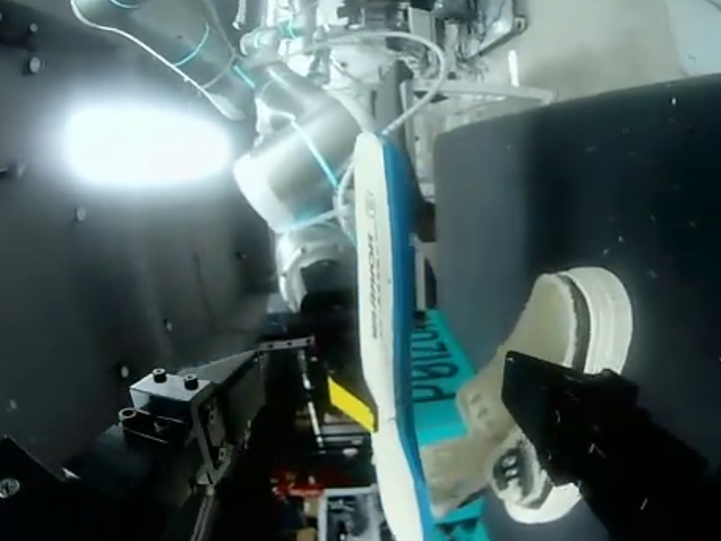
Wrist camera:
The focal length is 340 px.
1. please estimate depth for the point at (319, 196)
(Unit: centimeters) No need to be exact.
37 centimeters.
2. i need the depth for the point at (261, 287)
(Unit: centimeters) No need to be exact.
About 602 centimeters.
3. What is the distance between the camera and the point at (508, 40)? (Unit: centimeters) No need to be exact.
About 138 centimeters from the camera.
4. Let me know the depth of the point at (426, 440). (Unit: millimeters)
About 412 millimeters.
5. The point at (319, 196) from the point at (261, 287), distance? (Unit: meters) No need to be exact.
About 5.94 meters, straight-line.
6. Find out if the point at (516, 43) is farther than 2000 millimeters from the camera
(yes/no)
No
